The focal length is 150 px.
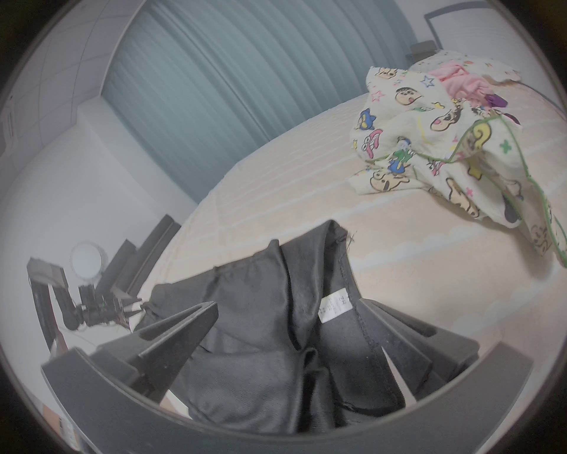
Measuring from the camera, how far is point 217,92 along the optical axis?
1113 millimetres

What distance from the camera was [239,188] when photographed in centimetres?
59.0

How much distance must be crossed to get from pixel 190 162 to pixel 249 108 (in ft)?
3.607

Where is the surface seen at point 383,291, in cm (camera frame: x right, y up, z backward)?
(8.5, -5.5, -11.0)

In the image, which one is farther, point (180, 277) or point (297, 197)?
point (180, 277)

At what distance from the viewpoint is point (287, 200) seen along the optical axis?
0.994 ft

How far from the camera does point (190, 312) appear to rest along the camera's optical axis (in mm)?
70

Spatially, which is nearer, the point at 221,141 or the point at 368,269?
the point at 368,269

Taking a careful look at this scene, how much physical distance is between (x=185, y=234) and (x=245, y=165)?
0.548 m

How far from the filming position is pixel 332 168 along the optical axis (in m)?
0.290

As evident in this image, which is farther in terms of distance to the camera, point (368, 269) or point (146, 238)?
point (146, 238)

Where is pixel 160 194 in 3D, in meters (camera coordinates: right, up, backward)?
(-1.827, 0.482, -1.870)

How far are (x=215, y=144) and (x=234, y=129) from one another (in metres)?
0.321

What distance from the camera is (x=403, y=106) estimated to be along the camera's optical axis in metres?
0.151

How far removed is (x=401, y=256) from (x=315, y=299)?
0.292ft

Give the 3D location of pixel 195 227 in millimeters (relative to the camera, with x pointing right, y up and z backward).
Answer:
(-392, -1, -619)

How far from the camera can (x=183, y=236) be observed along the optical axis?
656mm

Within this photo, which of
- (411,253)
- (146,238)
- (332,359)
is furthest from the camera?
(146,238)

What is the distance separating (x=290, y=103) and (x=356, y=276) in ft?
4.998

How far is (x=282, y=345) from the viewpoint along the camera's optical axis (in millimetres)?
111

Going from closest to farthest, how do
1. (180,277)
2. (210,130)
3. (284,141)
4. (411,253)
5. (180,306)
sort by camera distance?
1. (411,253)
2. (180,306)
3. (180,277)
4. (284,141)
5. (210,130)

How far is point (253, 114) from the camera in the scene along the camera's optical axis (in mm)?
1259

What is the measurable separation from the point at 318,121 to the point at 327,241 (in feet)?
2.728
